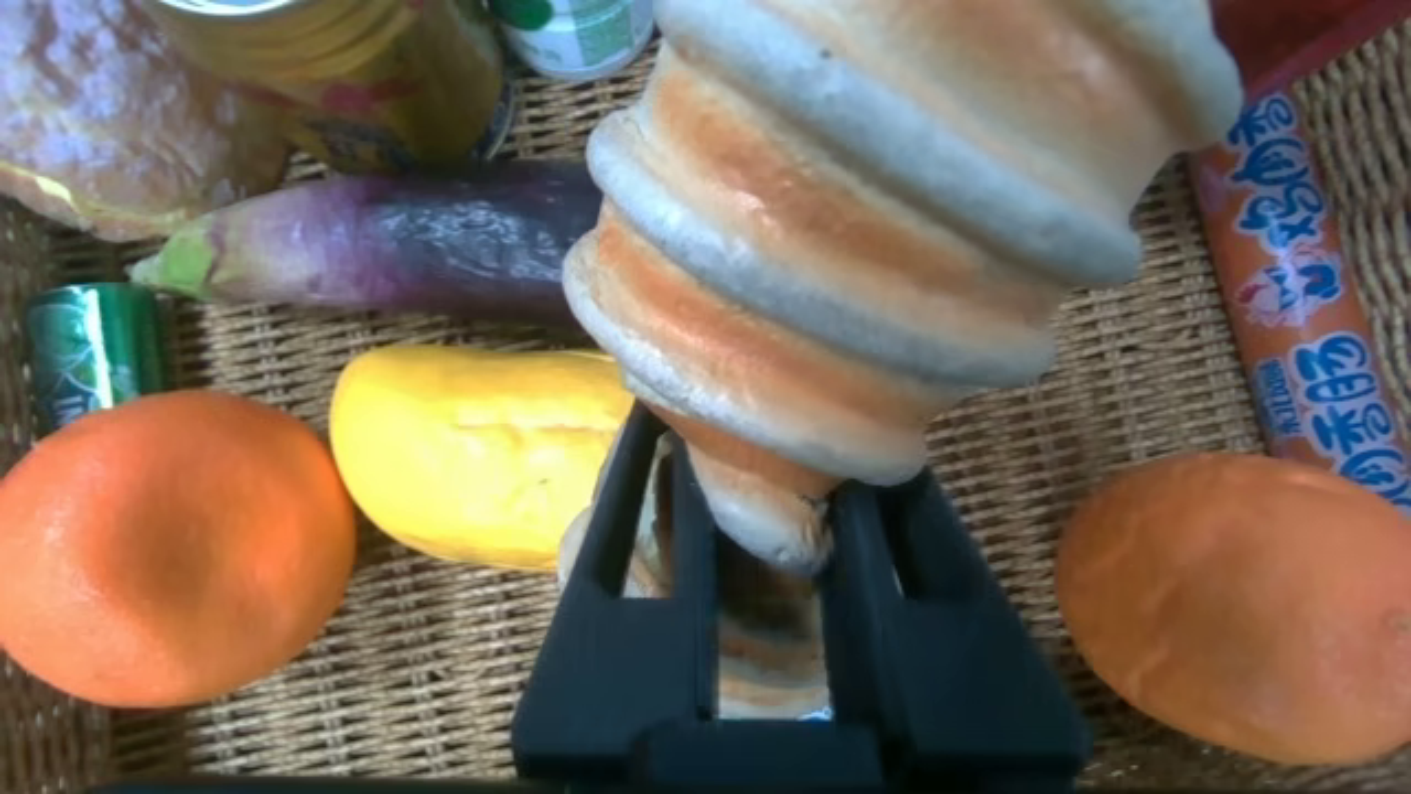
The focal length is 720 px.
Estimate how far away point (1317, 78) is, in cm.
21.1
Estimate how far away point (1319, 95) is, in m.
0.21
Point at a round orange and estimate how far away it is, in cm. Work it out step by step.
Location: (179, 537)
Opposite edges: (177, 393), (177, 704)
Size in pixels = 704 − 393 = 311 px
Physical size ≈ 7.2 cm
Depth = focal length × physical size / size in pixels = 720 × 7.2 / 311 = 16.7 cm
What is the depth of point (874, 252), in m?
0.08
